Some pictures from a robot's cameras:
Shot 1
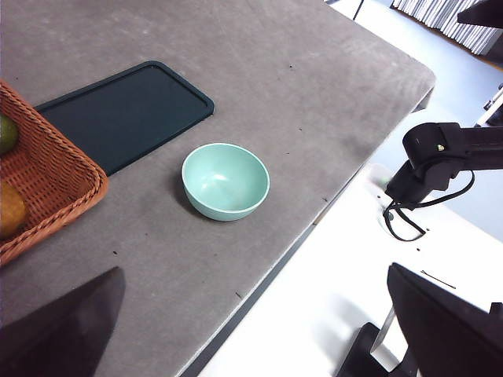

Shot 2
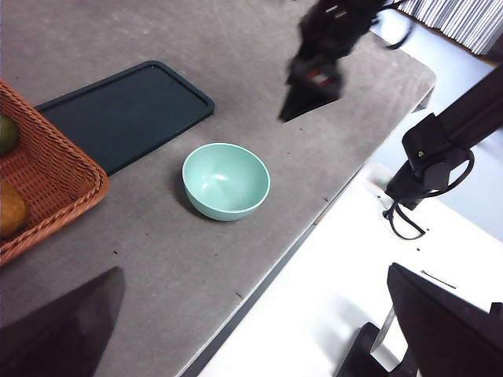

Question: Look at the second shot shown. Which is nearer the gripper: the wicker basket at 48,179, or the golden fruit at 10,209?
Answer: golden fruit

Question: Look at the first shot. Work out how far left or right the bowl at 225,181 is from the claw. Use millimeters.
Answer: 49 to the left

